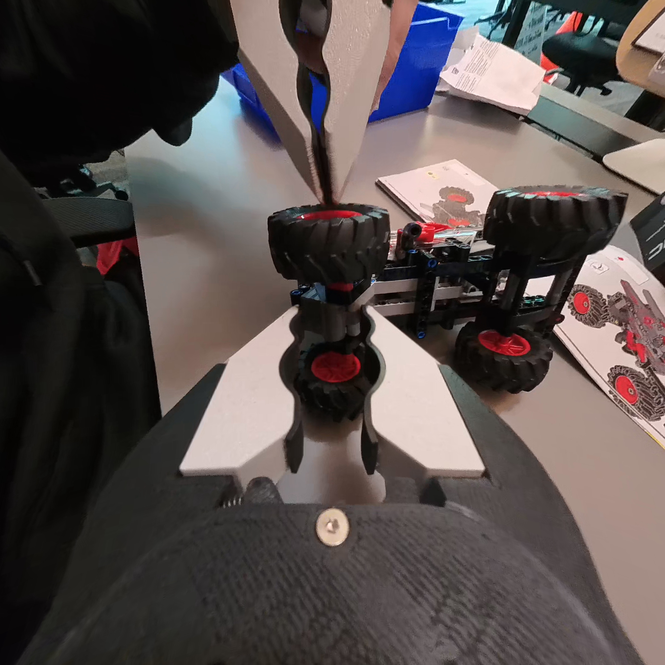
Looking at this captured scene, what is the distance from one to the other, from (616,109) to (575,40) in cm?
106.8

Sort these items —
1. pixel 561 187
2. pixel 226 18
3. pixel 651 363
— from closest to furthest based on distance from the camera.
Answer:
1. pixel 226 18
2. pixel 561 187
3. pixel 651 363

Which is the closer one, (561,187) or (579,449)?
(561,187)

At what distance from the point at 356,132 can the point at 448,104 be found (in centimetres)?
51.5

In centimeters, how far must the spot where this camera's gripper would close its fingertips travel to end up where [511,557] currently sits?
12.2

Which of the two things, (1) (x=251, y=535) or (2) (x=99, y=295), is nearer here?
(1) (x=251, y=535)

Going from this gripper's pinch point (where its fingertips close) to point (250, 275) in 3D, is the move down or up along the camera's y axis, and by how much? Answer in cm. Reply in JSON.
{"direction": "up", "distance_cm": 3.8}

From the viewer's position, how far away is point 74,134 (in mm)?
243

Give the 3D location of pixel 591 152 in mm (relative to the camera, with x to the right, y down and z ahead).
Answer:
(371, -258, 400)

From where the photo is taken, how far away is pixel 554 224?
0.123m

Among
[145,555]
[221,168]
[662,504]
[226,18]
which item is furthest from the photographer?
[221,168]

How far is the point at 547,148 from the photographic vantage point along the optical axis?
0.402 metres

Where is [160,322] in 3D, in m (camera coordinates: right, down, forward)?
(-0.138, -0.008, 0.224)

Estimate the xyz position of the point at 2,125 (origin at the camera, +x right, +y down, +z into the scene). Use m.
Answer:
(-0.262, -0.165, 0.222)

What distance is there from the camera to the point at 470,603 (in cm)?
4.1

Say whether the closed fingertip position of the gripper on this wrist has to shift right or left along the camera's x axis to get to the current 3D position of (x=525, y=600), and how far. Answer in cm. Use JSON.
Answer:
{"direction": "right", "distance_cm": 2.9}

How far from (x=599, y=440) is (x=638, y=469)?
2.3cm

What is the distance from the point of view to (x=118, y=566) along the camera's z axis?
48 millimetres

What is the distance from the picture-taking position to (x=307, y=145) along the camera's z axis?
0.112m

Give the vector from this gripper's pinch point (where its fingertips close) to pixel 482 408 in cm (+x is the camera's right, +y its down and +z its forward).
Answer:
(4.2, 3.6, -7.5)

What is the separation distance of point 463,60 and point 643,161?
299mm

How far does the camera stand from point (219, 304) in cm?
23.5

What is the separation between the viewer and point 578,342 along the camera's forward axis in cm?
21.5

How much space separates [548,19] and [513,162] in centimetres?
330.5

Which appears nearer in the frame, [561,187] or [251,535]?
[251,535]

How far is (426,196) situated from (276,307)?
0.223 metres

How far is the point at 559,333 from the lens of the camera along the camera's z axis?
21.7 centimetres
